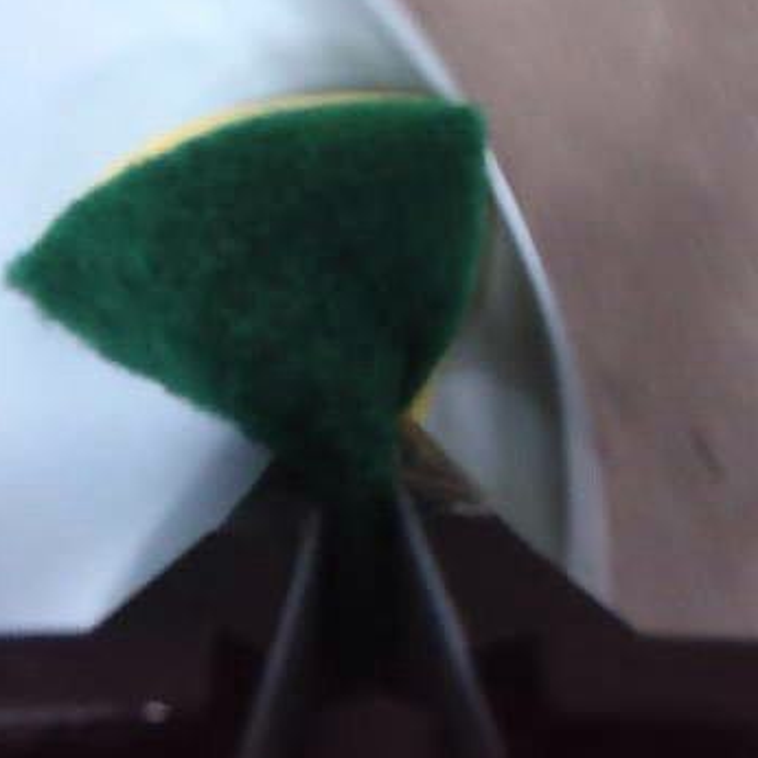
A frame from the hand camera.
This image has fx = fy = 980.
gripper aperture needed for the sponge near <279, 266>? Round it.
0.05 m
